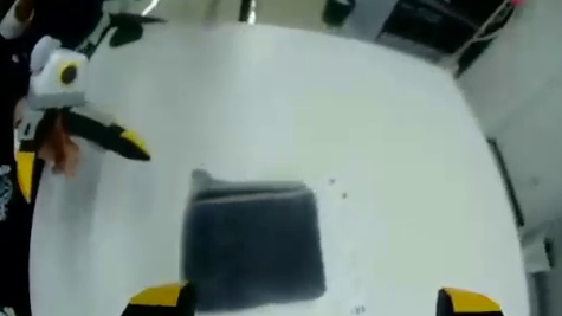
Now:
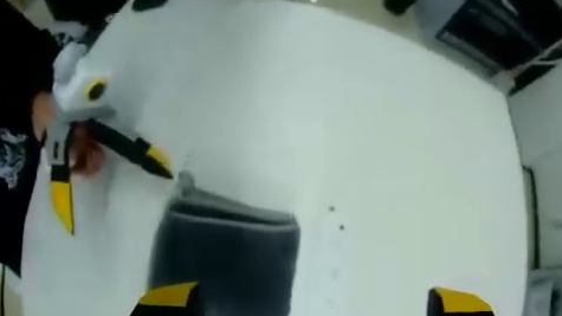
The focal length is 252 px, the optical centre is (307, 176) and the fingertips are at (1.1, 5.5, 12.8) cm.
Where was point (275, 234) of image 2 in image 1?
[297, 198]
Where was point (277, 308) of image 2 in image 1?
[314, 268]
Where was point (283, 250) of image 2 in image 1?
[307, 212]
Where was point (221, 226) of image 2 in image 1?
[246, 201]
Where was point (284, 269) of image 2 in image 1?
[313, 226]
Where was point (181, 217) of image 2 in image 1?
[206, 202]
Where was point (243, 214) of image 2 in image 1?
[261, 189]
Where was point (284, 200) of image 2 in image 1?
[291, 178]
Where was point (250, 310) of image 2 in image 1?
[288, 276]
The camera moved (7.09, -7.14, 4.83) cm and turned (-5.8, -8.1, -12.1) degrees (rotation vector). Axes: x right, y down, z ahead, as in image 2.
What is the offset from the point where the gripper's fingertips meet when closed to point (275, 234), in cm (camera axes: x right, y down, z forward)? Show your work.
Same point in image 1: (297, 198)
Lens distortion: small
Without the rotation = (297, 198) rotated by (5.8, 8.1, 12.1) degrees = (331, 174)
Shift in y = 174 - 234 = -60 px
Pixels from centre = 174 - 176 = -2 px
Depth = (focal length × move down - pixels from centre × move ahead) / shift = (252 × (-7.14) - (-2) × 4.83) / (-60) = (-1799.28 - (-9.66)) / (-60) = -1789.62 / (-60) = 29.8 cm
Right of the camera ≈ -3.9 cm
Down from the camera ≈ 7.1 cm
Offset = (right, down, depth) - fingertips = (-3.9, 7.1, 29.8) - (1.1, 5.5, 12.8) = (-5.0, 1.6, 17.0) cm
Between the fingers? no
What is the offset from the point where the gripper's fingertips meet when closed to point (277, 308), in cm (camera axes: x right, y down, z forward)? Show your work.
Same point in image 1: (314, 268)
Lens distortion: too large to triangulate
Depth by eye ≈ 28.2 cm
Right of the camera ≈ -3.8 cm
Down from the camera ≈ 16.5 cm
Offset = (right, down, depth) - fingertips = (-3.8, 16.5, 28.2) - (1.1, 5.5, 12.8) = (-4.9, 11.0, 15.4) cm
Between the fingers? no
